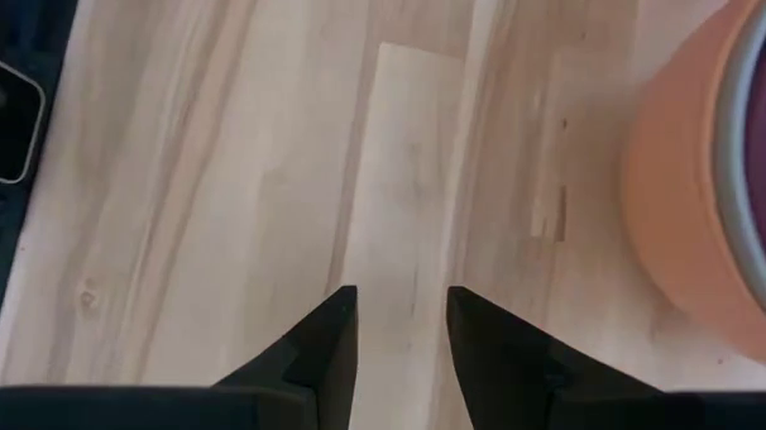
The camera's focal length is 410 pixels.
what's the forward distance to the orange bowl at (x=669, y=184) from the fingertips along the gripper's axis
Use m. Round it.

0.05

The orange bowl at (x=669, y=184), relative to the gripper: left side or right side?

right

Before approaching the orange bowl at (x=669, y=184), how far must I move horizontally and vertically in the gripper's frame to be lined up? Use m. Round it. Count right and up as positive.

[0.10, 0.02]

